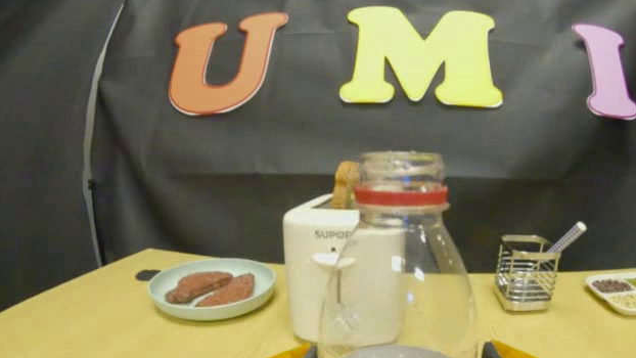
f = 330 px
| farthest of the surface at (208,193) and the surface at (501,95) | The surface at (208,193) |
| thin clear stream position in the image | No thin clear stream visible |
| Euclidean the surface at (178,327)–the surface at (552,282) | 50.6 centimetres |
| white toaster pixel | (312,274) |
